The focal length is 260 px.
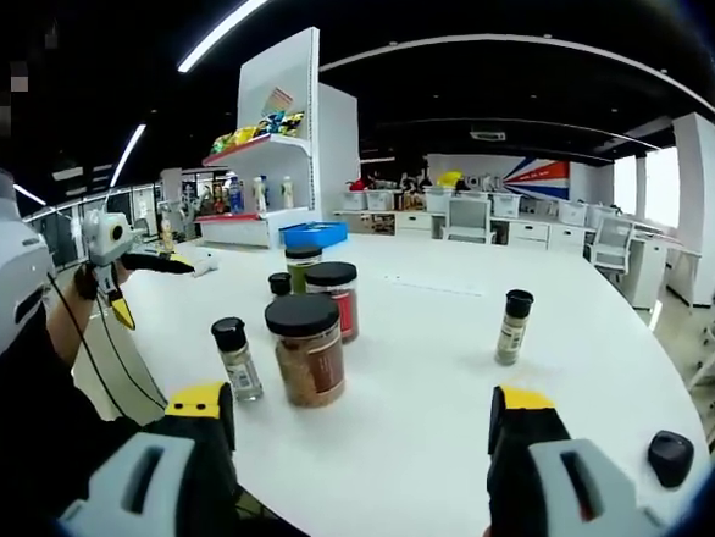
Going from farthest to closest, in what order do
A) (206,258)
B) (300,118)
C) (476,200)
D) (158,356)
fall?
(476,200) → (300,118) → (206,258) → (158,356)

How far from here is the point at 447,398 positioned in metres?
0.280

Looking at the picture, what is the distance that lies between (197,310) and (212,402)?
0.578 metres

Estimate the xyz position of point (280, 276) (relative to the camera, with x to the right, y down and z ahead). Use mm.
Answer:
(-133, 14, 429)

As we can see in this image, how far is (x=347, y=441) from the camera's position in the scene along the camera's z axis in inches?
9.09

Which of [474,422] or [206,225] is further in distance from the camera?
[206,225]

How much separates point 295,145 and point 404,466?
4.443 ft

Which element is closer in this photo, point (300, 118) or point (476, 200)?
point (300, 118)

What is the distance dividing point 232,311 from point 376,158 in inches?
277.53

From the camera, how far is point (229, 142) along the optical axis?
1229mm

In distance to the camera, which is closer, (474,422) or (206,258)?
(474,422)

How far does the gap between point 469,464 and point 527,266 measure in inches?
29.85

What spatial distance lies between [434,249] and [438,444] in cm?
86.5

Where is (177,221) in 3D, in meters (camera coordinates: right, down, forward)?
(-4.048, -1.035, 4.695)

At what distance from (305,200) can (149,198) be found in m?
6.103

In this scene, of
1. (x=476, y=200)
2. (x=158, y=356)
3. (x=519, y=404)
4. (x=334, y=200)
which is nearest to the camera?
(x=519, y=404)

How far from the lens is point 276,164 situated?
1.356 metres

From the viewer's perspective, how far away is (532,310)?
46.3 centimetres

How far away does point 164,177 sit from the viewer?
4.852 m

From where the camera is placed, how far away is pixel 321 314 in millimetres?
266

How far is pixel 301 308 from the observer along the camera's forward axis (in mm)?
282

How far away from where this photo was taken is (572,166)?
16.018 feet

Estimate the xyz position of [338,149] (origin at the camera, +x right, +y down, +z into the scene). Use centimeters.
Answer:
(-26.6, -164.1, 328.8)
